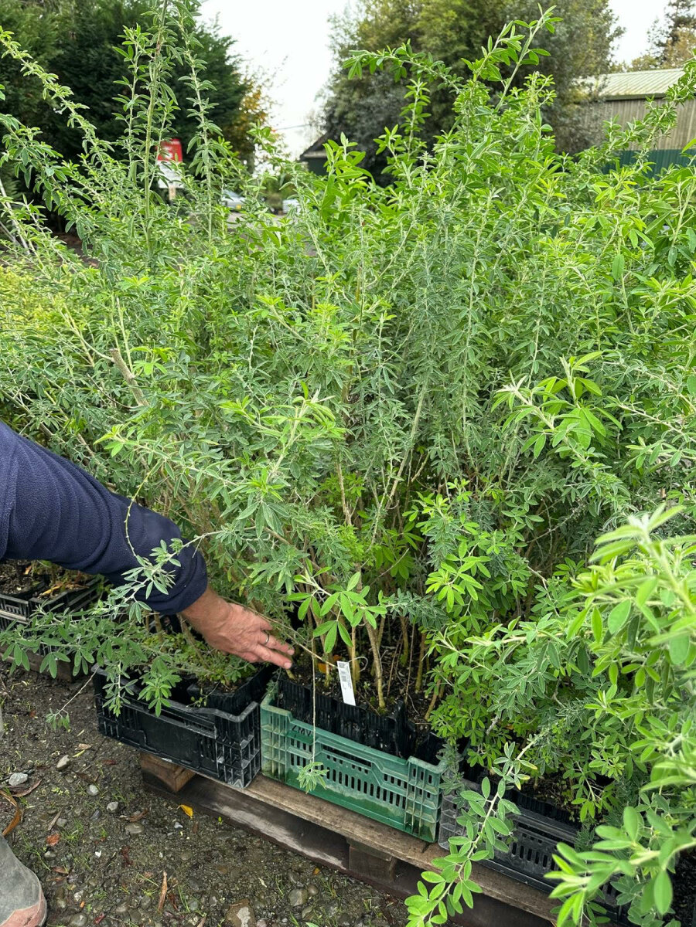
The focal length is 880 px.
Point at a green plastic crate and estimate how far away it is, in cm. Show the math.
Location: (352, 772)
Edge pixels: (261, 731), (439, 813)
Span in the image = √((439 − 261)² + (813 − 731)²) = 196 px
True span ≈ 33.0 cm
Depth = focal length × true span ÷ span in the image = 880 × 33.0 ÷ 196 = 148.2 cm
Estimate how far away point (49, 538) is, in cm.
125.7
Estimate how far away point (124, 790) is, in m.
1.763
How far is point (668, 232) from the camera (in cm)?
129.2
